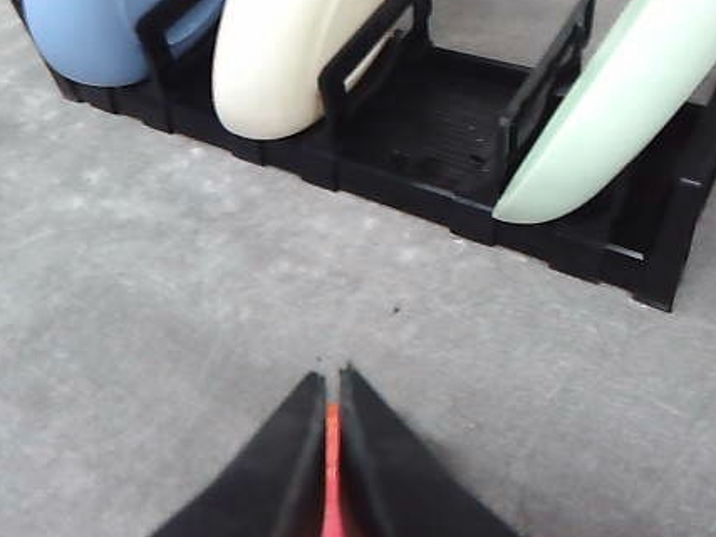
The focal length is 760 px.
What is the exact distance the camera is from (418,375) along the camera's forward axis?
0.336 meters

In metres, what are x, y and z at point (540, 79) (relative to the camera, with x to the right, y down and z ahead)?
(0.084, -0.086, 0.345)

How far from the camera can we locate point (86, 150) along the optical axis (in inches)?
18.31

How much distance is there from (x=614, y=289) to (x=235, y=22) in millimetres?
204

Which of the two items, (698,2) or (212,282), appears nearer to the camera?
(698,2)

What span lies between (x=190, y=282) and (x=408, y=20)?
202 millimetres

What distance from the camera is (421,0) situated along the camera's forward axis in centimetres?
41.4

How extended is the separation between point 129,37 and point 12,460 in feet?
0.739

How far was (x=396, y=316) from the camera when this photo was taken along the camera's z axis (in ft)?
1.165

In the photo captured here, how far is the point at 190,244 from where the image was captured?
40.2cm

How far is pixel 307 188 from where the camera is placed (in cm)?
41.6

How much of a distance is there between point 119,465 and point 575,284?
0.711ft

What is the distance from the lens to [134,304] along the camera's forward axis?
1.256 feet

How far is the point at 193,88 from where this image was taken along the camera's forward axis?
45.3 centimetres

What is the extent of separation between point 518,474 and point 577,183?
0.116m

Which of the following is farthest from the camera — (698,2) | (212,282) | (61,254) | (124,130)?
(124,130)

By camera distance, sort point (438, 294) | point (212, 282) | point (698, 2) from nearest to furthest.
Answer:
point (698, 2) < point (438, 294) < point (212, 282)

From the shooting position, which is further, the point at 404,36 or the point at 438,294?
the point at 404,36

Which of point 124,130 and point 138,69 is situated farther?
point 124,130

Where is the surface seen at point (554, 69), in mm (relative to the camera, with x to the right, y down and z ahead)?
(95, -97, 367)

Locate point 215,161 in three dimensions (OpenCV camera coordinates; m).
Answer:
(-0.084, -0.063, 0.440)

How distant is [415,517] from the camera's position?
83mm

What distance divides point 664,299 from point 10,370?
12.00 inches
